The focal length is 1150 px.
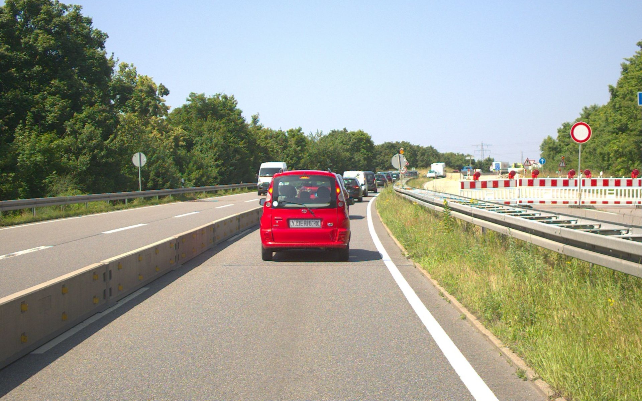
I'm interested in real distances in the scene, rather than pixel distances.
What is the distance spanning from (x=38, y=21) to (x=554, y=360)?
6182 centimetres

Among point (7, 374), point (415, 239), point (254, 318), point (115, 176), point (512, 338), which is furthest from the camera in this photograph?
point (115, 176)

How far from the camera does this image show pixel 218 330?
11442mm

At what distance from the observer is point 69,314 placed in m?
11.0

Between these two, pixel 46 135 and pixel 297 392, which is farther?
pixel 46 135

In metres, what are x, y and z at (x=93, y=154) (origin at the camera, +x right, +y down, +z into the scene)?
(-12.21, -2.24, 61.96)

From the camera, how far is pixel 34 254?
22.4 metres

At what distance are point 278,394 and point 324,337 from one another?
2.87 metres

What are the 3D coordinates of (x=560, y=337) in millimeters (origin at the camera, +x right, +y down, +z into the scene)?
(2020, 1168, 9566)

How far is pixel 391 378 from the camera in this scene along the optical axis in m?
8.86

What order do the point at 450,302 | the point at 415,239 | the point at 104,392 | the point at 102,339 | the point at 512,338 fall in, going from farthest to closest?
the point at 415,239 → the point at 450,302 → the point at 102,339 → the point at 512,338 → the point at 104,392

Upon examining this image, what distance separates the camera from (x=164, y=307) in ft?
43.9

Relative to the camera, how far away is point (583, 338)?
8.51 metres

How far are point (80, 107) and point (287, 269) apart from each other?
47.4m

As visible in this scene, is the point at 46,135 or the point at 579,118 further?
the point at 46,135

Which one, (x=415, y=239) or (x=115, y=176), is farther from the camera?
(x=115, y=176)

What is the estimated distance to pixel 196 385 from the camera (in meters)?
8.51

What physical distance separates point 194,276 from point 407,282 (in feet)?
10.9

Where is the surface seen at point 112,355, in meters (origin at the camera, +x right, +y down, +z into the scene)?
(-1.80, 1.38, 9.99)

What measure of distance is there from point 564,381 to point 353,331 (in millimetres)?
3822

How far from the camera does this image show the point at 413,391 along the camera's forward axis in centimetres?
822

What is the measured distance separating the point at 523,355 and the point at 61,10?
59.4 m

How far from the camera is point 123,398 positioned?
7990 millimetres
